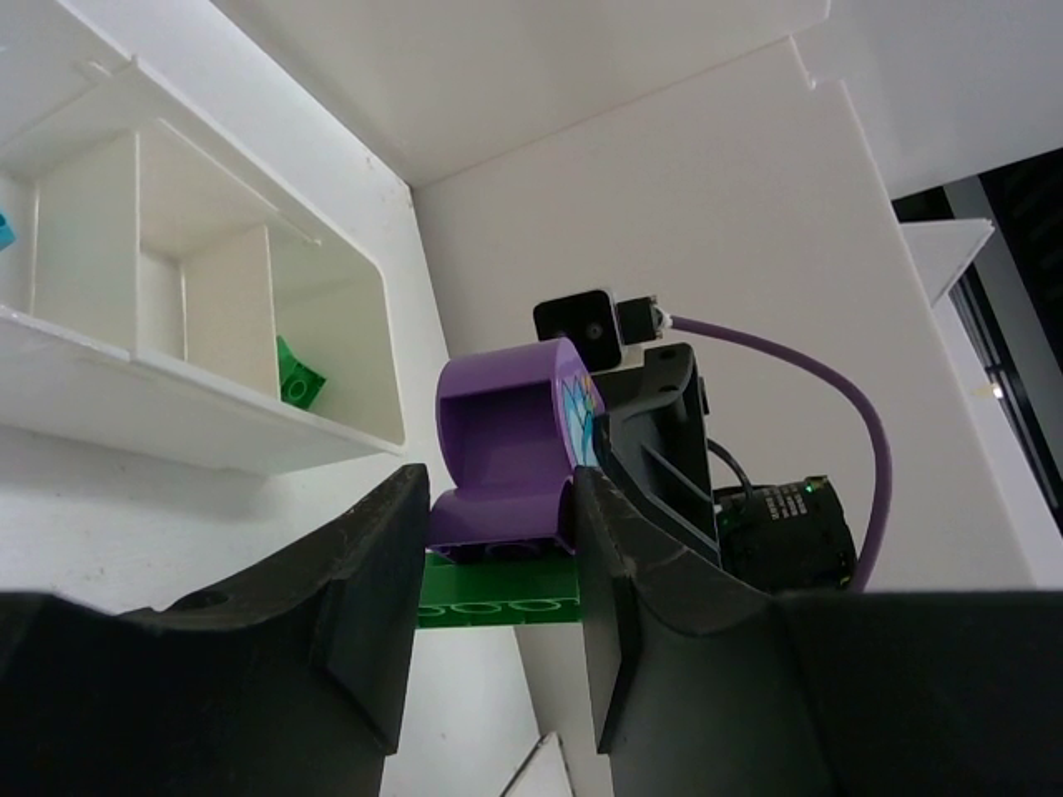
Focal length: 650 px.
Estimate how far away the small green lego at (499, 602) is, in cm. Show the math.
True span ≈ 1.5 cm
Edge pixels: (499, 562), (499, 625)
Span in pixels = 625 - 562 = 63 px
Depth = focal length × true span / span in pixels = 650 × 1.5 / 63 = 15.5 cm
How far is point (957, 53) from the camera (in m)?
0.932
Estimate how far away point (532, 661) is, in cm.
77.3
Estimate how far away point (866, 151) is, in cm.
74.0
